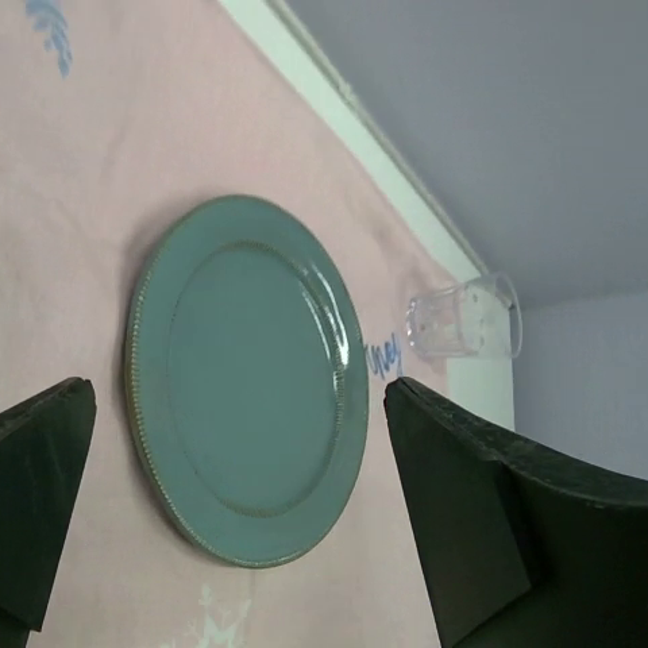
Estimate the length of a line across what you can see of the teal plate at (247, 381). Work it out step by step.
Physical size ≈ 21.2 cm
Opposite edges: (220, 199), (273, 565)
Apparent size = sqrt((273 - 220)^2 + (565 - 199)^2) = 370 px
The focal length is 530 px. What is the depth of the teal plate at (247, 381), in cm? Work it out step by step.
Distance from the camera = focal length * physical size / apparent size = 530 * 21.2 / 370 = 30.4 cm
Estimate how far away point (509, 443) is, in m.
0.095
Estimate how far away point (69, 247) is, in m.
0.241
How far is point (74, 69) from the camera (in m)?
0.257
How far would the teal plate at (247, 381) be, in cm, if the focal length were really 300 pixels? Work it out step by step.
Distance from the camera = focal length * physical size / apparent size = 300 * 21.2 / 370 = 17.2 cm
